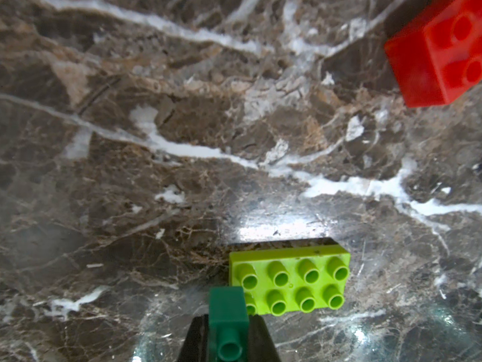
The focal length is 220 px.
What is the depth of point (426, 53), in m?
0.087
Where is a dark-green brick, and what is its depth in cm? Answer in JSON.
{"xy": [228, 308], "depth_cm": 8.9}
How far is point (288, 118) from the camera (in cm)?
10.2
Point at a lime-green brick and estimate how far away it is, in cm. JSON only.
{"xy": [290, 280], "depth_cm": 11.0}
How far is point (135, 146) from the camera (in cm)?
9.6
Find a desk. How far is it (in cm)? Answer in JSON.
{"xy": [49, 173], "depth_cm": 9.3}
